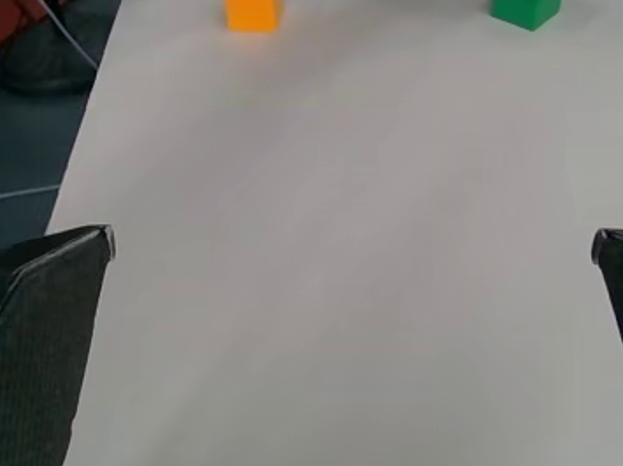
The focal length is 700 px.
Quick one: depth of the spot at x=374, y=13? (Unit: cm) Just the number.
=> 44.6
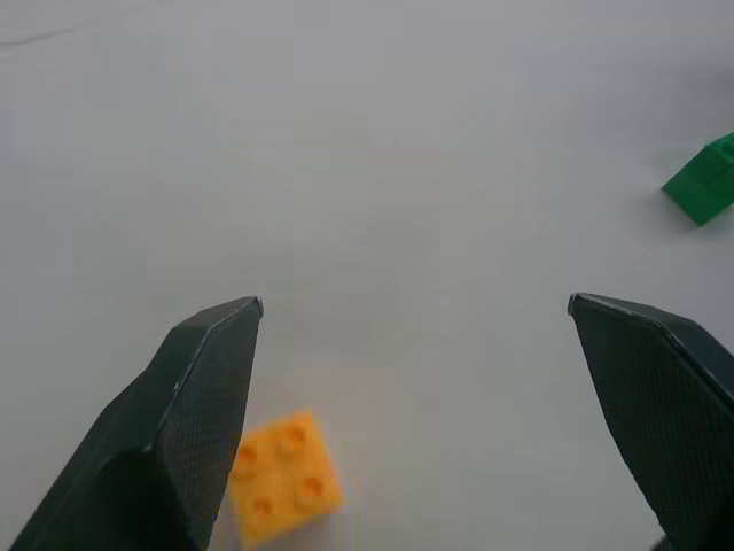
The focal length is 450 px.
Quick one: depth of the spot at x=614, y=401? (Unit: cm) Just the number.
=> 8.3
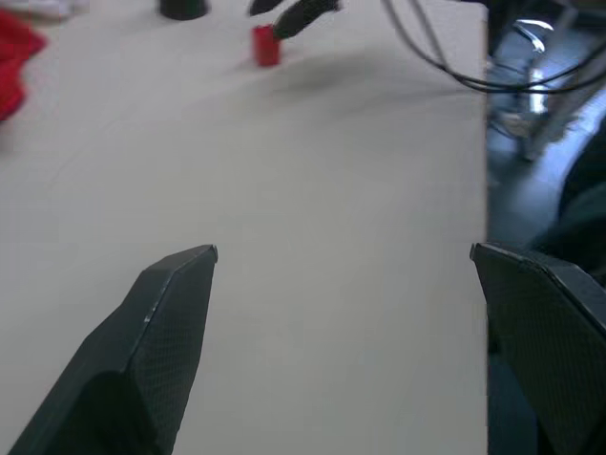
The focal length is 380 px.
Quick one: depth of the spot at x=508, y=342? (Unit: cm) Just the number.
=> 8.3
